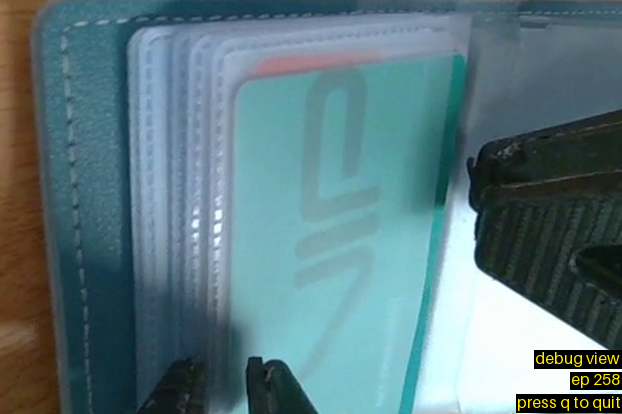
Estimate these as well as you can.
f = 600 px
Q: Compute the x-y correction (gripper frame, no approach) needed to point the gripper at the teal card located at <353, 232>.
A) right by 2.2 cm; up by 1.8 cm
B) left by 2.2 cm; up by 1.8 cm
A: A
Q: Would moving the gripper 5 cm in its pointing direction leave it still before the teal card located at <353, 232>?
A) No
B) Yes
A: A
